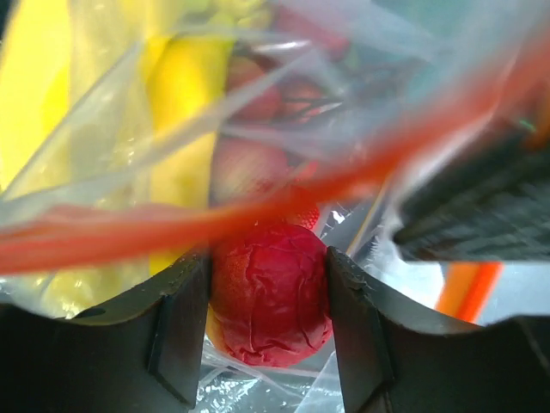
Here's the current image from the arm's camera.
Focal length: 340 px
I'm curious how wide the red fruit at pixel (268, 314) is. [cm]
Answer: 4.6 centimeters.
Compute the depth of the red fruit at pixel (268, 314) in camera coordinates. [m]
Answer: 0.126 meters.
